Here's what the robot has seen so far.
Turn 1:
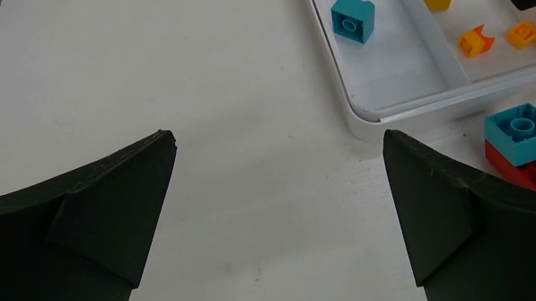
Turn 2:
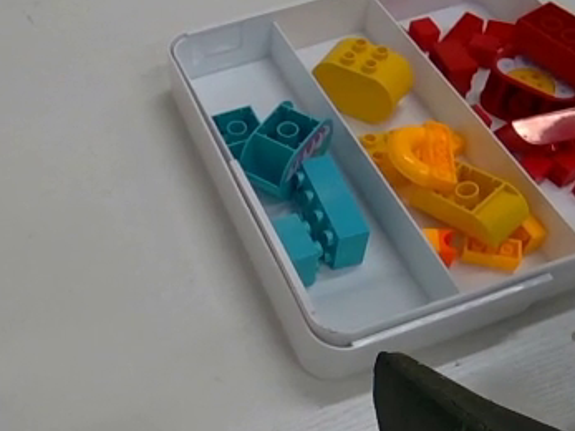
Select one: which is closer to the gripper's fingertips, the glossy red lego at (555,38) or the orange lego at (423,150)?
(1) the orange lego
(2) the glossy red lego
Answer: (1) the orange lego
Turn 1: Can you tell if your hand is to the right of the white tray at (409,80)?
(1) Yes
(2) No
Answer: (2) No
